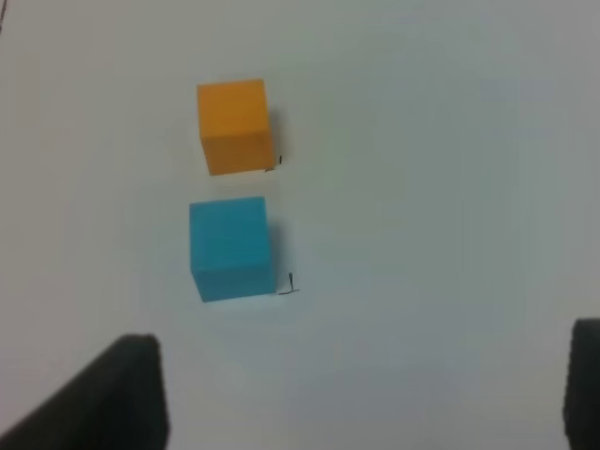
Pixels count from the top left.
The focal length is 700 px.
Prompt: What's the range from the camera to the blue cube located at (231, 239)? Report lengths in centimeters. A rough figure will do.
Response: Roughly 36 cm from the viewpoint.

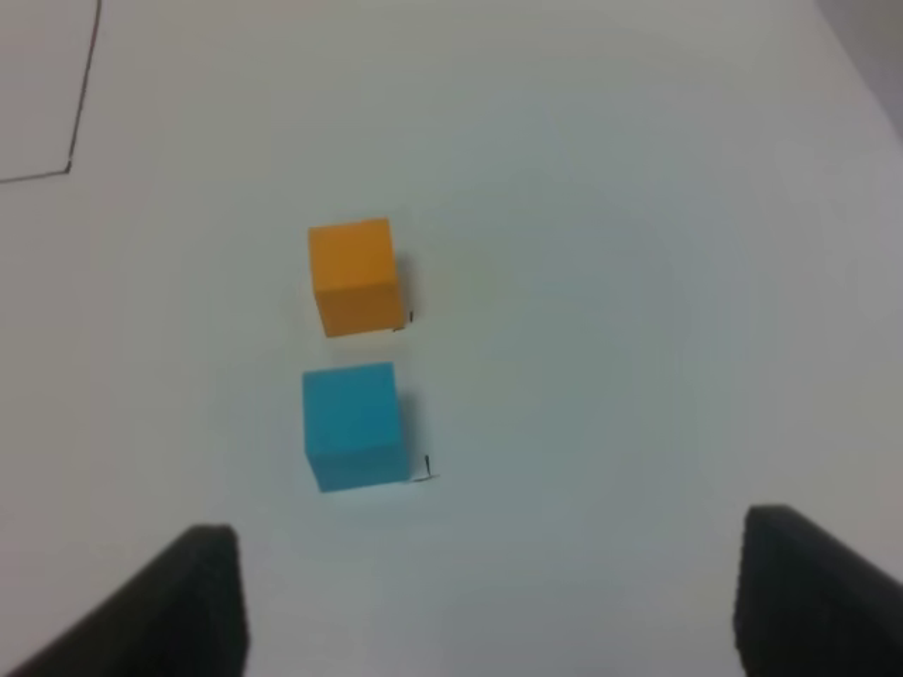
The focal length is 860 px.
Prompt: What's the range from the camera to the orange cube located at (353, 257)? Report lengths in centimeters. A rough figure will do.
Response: Roughly 41 cm from the viewpoint.

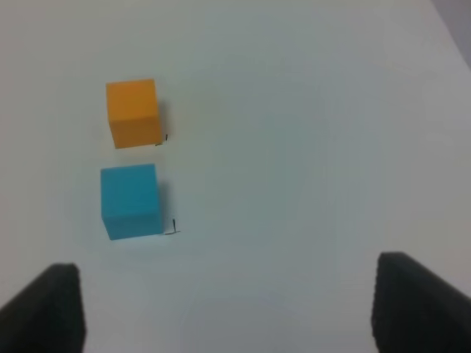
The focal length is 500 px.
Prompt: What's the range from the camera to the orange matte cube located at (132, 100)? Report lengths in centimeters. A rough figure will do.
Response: Roughly 41 cm from the viewpoint.

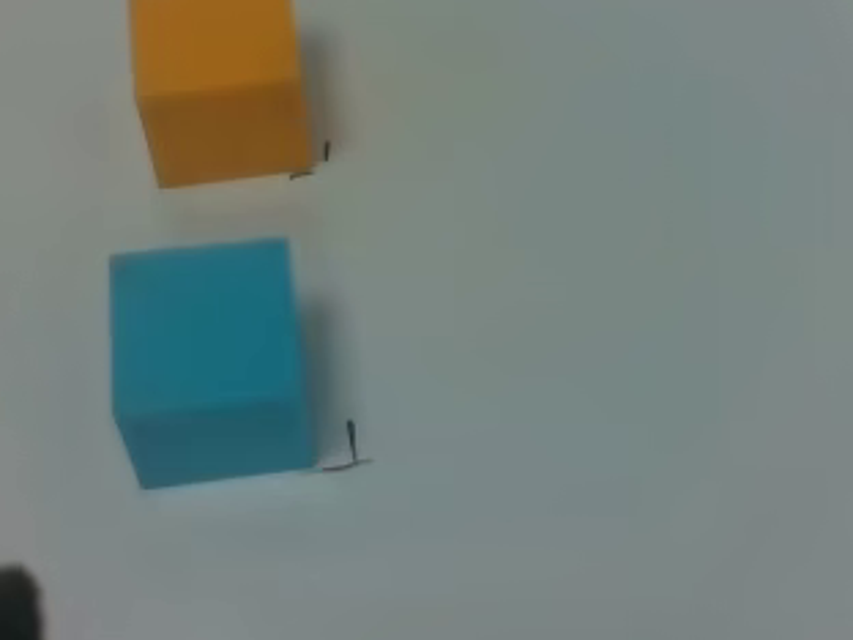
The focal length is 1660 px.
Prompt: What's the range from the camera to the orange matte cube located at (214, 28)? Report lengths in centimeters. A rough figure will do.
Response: Roughly 41 cm from the viewpoint.

